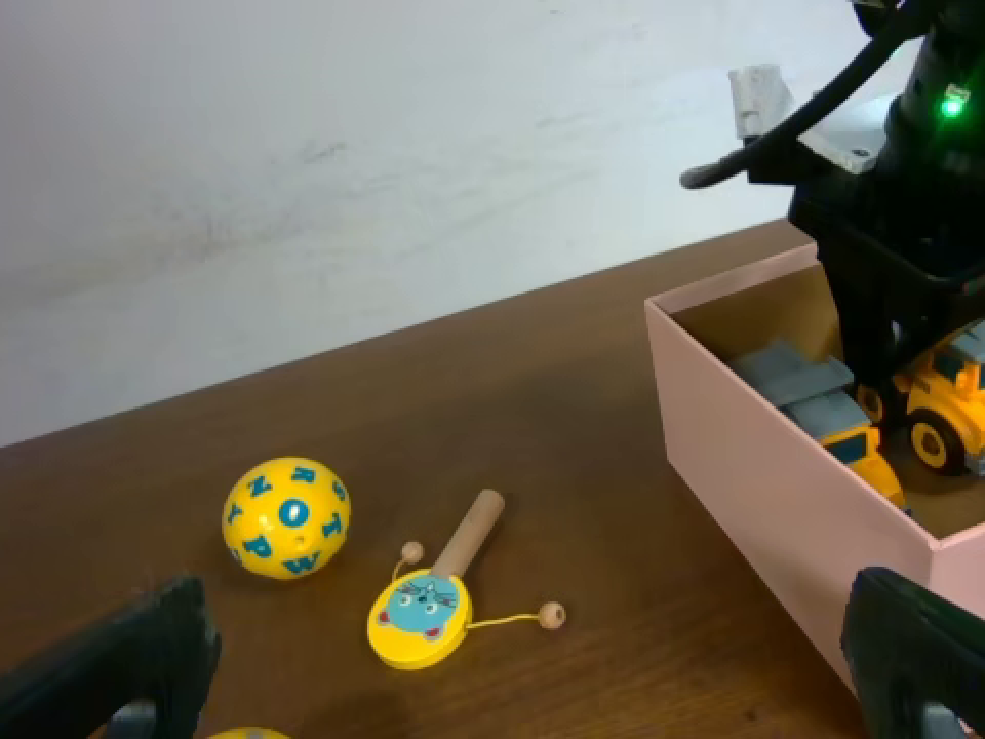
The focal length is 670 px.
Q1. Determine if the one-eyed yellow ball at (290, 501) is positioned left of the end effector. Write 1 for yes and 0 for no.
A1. 1

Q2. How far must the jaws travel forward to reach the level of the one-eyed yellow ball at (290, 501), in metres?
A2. about 0.198 m

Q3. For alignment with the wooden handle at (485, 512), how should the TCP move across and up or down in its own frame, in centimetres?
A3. left by 2.7 cm, down by 15.2 cm

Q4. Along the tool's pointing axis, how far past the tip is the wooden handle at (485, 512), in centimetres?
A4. about 21.6 cm

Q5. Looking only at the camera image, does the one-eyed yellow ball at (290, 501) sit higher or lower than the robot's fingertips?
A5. higher

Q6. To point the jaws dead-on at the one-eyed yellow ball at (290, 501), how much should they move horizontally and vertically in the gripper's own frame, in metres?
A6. left by 0.122 m, down by 0.132 m

